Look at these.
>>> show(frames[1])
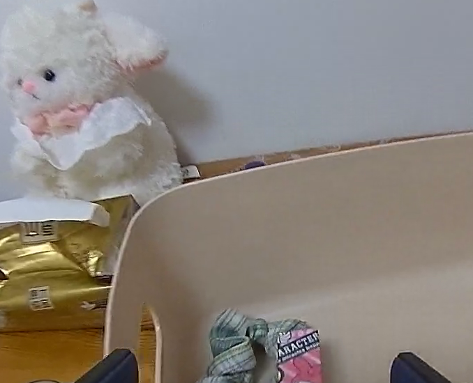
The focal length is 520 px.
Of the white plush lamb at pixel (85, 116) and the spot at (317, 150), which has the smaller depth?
The white plush lamb at pixel (85, 116).
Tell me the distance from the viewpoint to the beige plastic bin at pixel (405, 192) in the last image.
0.336 meters.
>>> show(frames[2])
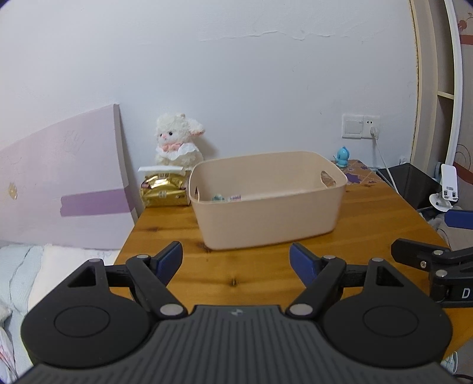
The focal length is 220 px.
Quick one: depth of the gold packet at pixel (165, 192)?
0.567 meters.
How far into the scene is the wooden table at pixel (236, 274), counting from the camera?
0.365 meters.
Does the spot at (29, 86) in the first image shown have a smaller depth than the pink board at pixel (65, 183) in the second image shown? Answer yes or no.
Yes.
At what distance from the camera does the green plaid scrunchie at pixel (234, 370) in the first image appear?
0.300 meters.
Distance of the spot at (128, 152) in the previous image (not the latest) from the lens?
0.446 meters.
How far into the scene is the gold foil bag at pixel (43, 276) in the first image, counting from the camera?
0.388 meters.
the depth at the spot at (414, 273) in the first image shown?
0.369 meters.
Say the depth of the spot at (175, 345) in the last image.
0.045 meters.
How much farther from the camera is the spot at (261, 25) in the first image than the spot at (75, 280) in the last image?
0.440 meters.
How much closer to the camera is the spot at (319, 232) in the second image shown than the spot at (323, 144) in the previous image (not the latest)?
0.170 meters.
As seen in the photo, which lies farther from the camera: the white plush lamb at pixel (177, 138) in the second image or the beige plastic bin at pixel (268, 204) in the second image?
The white plush lamb.
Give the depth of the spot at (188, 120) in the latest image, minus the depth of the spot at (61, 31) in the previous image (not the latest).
0.225 meters.
